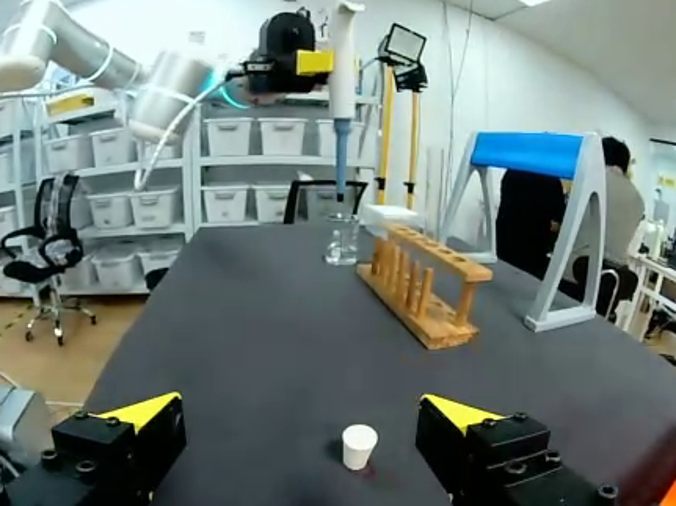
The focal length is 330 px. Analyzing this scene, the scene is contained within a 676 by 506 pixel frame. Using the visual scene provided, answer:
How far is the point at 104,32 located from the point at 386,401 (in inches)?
124.66

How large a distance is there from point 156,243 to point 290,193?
1228 mm

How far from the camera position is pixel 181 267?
531 millimetres

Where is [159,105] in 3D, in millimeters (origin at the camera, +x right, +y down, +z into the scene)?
(-255, -225, 403)

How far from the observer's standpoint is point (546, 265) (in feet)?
5.397

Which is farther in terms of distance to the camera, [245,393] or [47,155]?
[47,155]

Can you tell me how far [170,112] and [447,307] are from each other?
0.474 meters

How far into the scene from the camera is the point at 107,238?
6.939 feet

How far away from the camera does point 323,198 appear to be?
2082 mm

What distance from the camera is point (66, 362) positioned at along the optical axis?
1.213 metres

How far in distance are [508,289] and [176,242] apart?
2.150 metres

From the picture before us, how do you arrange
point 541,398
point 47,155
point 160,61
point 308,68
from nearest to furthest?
point 541,398 → point 308,68 → point 160,61 → point 47,155

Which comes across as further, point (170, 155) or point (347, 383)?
point (170, 155)

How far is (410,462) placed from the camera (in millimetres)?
184

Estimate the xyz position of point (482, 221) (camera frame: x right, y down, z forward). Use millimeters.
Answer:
(1330, -308, 2845)

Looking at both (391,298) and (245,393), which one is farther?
(391,298)

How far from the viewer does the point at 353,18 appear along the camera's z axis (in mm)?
263

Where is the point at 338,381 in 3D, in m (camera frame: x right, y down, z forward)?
(0.001, 0.110, 0.270)

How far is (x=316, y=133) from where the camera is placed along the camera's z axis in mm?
2056

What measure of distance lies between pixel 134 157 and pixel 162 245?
2.131 feet

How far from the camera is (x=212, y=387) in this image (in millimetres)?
244

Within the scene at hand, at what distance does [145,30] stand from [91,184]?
1.337 m

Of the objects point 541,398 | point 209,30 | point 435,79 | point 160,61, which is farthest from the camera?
point 435,79
